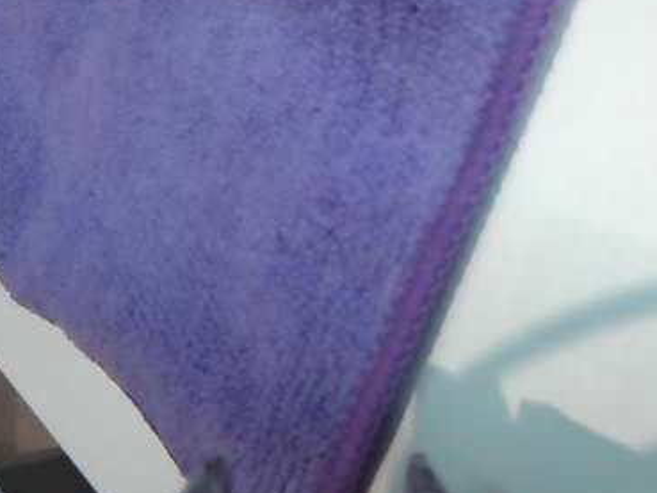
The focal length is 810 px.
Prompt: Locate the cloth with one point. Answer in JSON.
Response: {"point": [230, 41]}

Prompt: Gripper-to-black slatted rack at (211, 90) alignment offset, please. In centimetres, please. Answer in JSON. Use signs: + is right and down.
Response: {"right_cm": null, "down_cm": null}

